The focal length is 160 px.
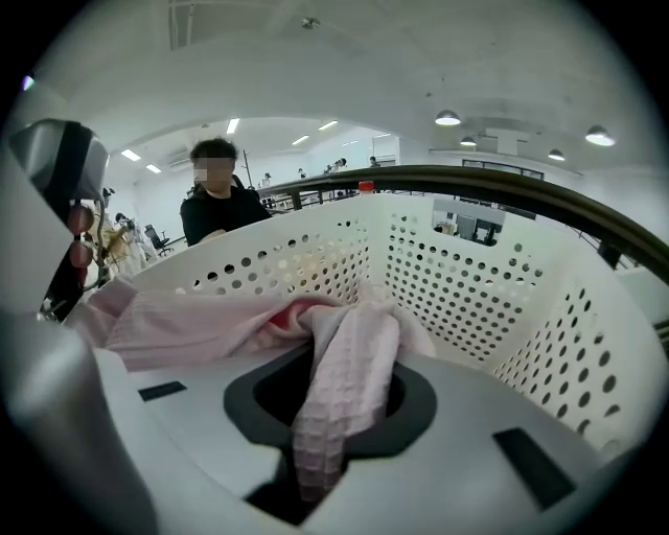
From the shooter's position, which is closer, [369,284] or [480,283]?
[480,283]

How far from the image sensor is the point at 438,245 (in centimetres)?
17.1

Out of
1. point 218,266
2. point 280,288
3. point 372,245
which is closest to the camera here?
point 218,266

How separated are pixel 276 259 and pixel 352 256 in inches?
4.25

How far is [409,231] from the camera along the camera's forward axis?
196 millimetres

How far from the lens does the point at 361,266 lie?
0.767ft

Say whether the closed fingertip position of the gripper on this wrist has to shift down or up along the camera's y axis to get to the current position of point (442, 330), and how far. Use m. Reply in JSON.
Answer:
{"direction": "down", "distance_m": 0.048}

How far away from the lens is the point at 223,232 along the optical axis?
1.958 ft

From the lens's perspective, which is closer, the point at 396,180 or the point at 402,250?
the point at 402,250

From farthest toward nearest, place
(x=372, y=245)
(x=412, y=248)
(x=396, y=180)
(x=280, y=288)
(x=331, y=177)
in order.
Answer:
(x=331, y=177) → (x=396, y=180) → (x=372, y=245) → (x=412, y=248) → (x=280, y=288)

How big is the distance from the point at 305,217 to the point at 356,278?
4.87 inches

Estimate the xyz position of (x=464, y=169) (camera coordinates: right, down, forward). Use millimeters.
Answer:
(319, -229, 288)

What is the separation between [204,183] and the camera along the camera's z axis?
1.801ft

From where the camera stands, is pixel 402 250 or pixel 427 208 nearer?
pixel 427 208

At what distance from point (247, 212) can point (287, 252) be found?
0.776 meters

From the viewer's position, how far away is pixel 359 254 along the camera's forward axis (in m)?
0.225

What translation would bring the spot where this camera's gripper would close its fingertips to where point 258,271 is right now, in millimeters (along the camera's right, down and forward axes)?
(-65, -45, 31)

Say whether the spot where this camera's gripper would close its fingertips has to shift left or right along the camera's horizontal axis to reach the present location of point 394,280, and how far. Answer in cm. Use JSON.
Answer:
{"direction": "right", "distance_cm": 10.0}

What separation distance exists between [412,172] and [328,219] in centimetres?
38.3

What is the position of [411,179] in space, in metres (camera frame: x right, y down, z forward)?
(0.221, -0.244, 0.402)

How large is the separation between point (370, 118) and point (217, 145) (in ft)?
11.543

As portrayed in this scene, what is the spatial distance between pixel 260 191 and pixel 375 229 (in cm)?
154.6

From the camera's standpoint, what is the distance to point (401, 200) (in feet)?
0.627

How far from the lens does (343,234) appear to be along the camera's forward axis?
192mm

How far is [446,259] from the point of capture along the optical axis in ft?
0.551

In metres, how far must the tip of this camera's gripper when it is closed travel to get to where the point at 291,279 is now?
0.074

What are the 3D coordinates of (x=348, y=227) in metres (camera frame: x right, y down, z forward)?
(0.016, -0.044, 0.194)
